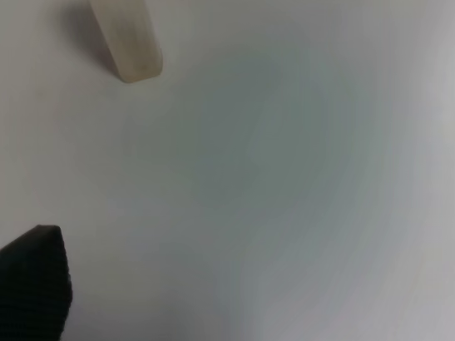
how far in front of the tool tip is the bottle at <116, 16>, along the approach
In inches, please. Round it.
Approx. 13 inches
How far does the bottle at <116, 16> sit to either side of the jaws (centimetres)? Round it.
12 centimetres left
